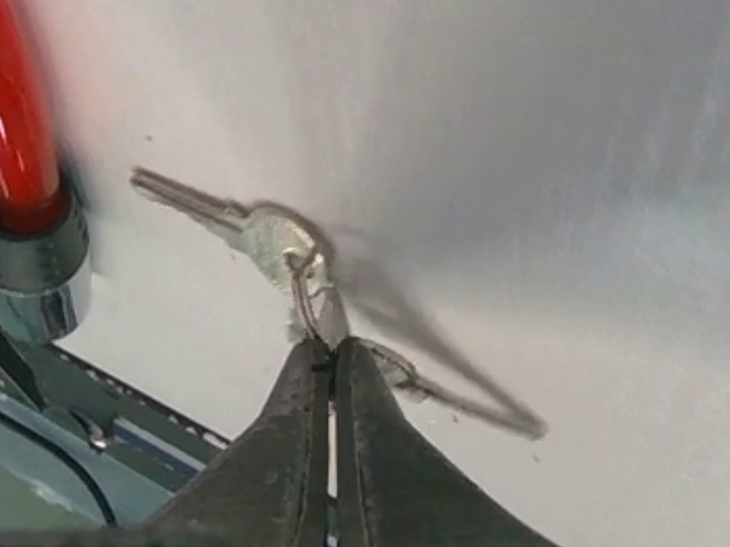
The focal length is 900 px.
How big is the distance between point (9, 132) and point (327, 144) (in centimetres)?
6.1

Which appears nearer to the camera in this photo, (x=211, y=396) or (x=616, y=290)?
(x=616, y=290)

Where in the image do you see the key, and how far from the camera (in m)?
(269, 236), 0.156 m

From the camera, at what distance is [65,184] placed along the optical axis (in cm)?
17.8

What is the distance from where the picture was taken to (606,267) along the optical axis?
0.383ft

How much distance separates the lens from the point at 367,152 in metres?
0.123

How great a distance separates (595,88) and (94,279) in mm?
171

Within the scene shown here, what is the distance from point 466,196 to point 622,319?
28 millimetres

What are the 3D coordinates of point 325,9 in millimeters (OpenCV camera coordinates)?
(-5, -31, 104)

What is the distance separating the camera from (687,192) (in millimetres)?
98

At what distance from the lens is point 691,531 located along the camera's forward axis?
16.8 centimetres

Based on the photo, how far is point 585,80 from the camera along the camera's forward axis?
0.303 feet

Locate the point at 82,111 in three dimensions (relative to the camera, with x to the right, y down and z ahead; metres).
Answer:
(-0.051, -0.029, 0.159)

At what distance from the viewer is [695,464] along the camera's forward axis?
147 mm

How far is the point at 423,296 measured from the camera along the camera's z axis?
149 mm

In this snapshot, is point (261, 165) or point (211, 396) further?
point (211, 396)

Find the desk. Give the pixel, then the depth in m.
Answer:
[701, 5], 0.078 m

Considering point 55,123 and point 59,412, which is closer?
point 55,123
